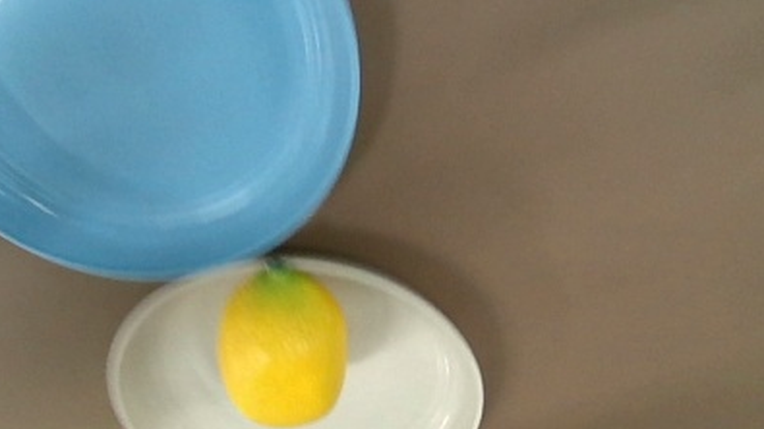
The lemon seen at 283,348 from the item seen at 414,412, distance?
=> 116 mm
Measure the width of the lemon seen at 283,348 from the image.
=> 57 mm
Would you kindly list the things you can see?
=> Two dishes and a yellow fruit-like object
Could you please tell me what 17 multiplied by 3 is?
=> 51
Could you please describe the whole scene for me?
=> A round blue dish and an oval white dish sit next to each other on a plain brown surface. A yellow fruit-like object with a greenish top rests in the white dish, while the visible part of the blue one is empty. The right side of the view is bare, and the picture is slightly blurry.
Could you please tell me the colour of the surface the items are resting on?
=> Brown
